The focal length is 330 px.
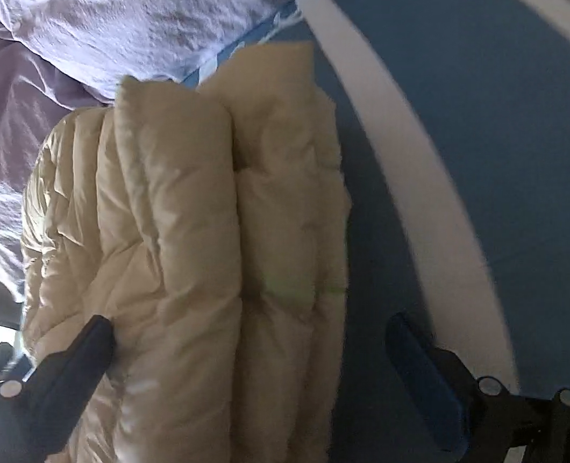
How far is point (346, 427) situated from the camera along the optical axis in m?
0.12

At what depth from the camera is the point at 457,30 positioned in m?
0.14

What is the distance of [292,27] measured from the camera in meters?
0.23

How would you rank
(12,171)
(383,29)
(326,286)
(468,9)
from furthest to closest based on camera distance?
(12,171) → (383,29) → (468,9) → (326,286)

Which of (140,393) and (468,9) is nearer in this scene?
(140,393)

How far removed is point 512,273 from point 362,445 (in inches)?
3.48

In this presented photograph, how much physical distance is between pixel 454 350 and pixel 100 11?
0.35 meters

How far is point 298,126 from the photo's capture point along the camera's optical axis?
98 mm

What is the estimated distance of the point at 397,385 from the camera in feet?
0.37

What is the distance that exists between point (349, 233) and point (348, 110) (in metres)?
0.07

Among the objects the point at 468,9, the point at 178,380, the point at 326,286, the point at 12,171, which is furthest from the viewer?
the point at 12,171

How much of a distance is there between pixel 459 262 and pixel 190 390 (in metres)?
0.10

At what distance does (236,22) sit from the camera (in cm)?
25.5

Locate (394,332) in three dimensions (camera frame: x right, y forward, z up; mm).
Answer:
(38, 106, -35)

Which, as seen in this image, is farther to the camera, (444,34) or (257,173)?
(444,34)

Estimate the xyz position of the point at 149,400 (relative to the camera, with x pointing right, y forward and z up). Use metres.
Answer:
(-0.037, 0.078, -0.048)

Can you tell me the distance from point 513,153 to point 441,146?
0.112ft

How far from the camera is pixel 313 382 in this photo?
0.341ft

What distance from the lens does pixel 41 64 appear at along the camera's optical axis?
0.29 metres

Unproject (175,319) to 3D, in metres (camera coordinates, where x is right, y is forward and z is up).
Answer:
(-0.030, 0.085, -0.025)

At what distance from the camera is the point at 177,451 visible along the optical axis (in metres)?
0.07

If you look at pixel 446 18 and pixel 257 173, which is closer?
pixel 257 173

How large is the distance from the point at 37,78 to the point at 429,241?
460 mm
